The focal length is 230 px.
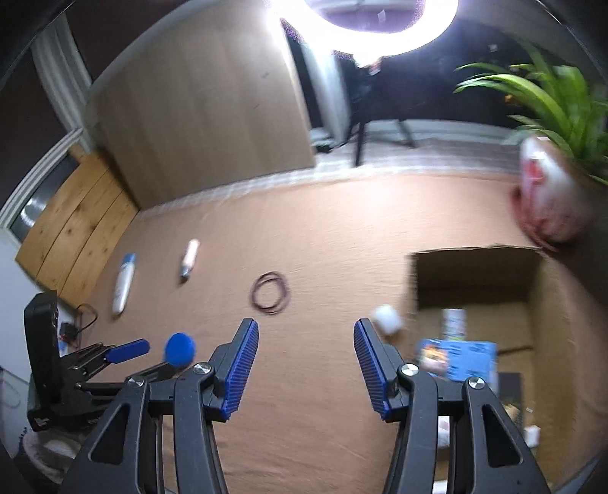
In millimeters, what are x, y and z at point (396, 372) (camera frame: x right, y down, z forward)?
(33, 40, 74)

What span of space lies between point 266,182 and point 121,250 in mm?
443

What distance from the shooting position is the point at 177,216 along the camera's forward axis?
1.588ft

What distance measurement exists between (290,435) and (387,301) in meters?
0.177

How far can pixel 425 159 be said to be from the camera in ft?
1.246

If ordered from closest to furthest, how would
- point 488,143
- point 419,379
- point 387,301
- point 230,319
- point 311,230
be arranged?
point 419,379 < point 387,301 < point 230,319 < point 311,230 < point 488,143

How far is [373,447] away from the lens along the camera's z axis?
162mm

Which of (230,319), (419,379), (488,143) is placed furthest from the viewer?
(488,143)

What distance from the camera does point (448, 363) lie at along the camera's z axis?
17.1 centimetres

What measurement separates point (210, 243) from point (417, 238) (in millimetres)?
331

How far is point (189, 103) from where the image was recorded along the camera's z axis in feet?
1.182

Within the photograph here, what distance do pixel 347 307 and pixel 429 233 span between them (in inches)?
6.00

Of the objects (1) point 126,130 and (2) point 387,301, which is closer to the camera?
(2) point 387,301

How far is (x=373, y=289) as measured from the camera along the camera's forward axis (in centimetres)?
26.1

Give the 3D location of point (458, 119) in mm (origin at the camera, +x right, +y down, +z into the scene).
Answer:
(377, -354, 401)

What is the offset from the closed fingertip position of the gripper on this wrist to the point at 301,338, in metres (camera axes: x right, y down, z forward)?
(-0.005, 0.045, 0.121)

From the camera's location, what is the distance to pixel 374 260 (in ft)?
0.927

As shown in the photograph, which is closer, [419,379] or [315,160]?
[419,379]

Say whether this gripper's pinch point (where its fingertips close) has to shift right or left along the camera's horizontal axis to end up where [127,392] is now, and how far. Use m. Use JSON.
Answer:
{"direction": "left", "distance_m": 0.063}

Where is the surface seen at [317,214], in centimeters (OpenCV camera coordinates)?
(2.0, -7.5, 35.5)

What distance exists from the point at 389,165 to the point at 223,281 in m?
0.354

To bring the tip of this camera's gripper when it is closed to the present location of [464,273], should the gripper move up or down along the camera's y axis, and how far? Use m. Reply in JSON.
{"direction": "up", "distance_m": 0.027}

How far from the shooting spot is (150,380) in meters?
0.159

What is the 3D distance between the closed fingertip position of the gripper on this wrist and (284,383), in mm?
133

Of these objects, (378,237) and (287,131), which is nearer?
(378,237)

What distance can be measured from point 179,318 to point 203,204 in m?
0.274

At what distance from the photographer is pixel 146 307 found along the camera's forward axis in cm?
34.4
